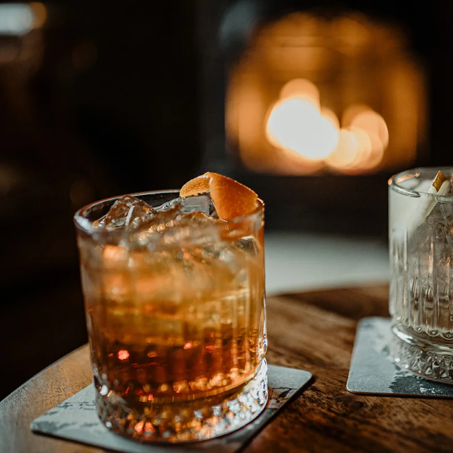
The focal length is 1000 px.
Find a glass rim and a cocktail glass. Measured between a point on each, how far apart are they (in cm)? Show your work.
Glass rim: pixel (111, 200), depth ~ 45.5 cm
Cocktail glass: pixel (175, 315), depth ~ 41.4 cm
Difference in the image plane ~ 6.0 cm
Depth difference = 45.5 - 41.4 = 4.1 cm
Straight-line distance = sqrt(difference in the image plane**2 + depth difference**2) = sqrt(6.0**2 + 4.1**2) = 7.3 cm
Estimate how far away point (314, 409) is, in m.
0.441
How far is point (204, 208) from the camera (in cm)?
45.7
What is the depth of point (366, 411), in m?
0.439
